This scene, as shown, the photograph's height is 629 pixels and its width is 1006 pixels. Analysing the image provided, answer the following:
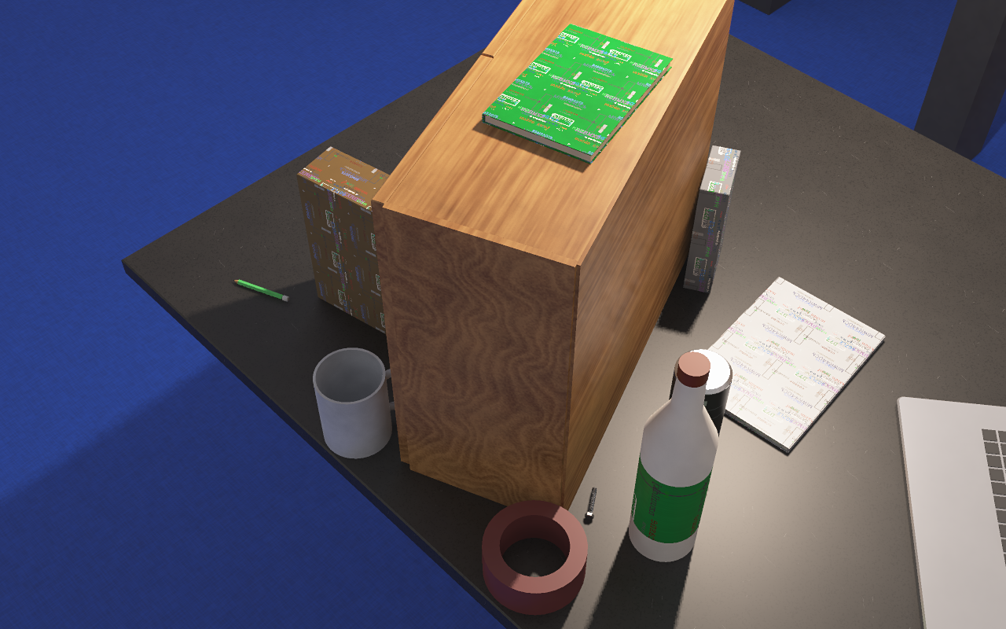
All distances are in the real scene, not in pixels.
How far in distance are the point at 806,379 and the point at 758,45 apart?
225.7 centimetres

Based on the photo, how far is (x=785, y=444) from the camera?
1.384 m

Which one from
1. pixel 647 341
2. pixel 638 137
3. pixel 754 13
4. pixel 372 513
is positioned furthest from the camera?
pixel 754 13

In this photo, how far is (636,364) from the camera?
1.473 m

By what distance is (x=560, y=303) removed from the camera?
104.7 cm

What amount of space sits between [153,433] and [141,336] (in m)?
0.293

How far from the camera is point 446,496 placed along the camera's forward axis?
1.346 m

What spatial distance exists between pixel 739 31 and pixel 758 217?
204.5 centimetres

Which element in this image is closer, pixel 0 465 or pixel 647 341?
pixel 647 341

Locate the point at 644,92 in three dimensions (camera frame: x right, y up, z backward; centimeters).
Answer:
(14.1, 22.0, -115.0)

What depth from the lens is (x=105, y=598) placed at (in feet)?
7.463

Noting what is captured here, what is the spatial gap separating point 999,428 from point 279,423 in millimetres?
1595

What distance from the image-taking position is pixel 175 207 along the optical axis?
9.895 ft

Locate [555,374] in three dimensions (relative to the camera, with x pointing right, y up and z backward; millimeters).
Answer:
(51, -58, -1124)

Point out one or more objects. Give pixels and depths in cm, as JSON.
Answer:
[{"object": "box", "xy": [711, 218], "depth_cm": 146.0}]

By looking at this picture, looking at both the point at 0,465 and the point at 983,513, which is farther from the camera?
the point at 0,465

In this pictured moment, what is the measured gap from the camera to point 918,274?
1.581 metres

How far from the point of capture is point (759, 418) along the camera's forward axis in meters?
1.409
